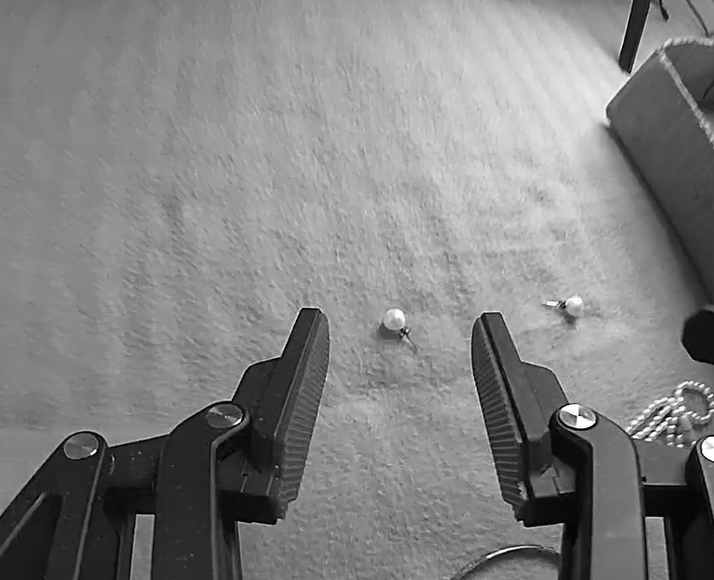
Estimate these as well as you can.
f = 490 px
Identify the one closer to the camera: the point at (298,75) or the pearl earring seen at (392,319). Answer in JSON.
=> {"value": "pearl earring seen at (392,319)"}
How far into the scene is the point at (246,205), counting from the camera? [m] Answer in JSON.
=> {"value_m": 0.20}
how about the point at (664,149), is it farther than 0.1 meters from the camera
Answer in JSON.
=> {"value": true}
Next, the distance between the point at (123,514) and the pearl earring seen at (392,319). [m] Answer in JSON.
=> {"value_m": 0.13}
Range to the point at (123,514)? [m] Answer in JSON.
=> {"value_m": 0.07}
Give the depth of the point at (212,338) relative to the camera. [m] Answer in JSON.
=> {"value_m": 0.17}
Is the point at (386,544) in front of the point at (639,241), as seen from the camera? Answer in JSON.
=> {"value": true}
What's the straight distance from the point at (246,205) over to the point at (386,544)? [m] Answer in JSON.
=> {"value_m": 0.14}
